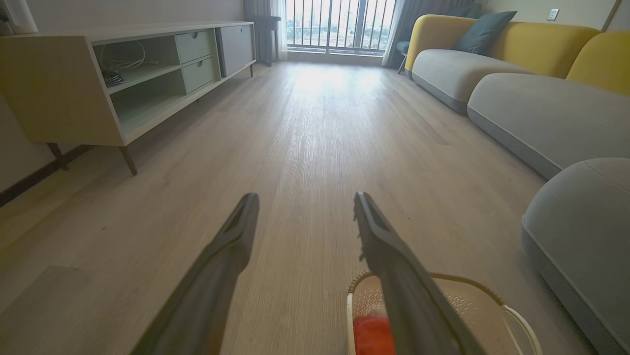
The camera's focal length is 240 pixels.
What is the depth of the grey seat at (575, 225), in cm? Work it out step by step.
Real span ≈ 36.7 cm
Edge pixels: (575, 163), (575, 322)
Apparent span = 322 - 163 = 159 px
Distance from the camera = focal length * real span / apparent span = 240 * 36.7 / 159 = 55.4 cm
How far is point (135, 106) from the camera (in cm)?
115.9
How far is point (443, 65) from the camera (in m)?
2.01
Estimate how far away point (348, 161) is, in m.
1.17
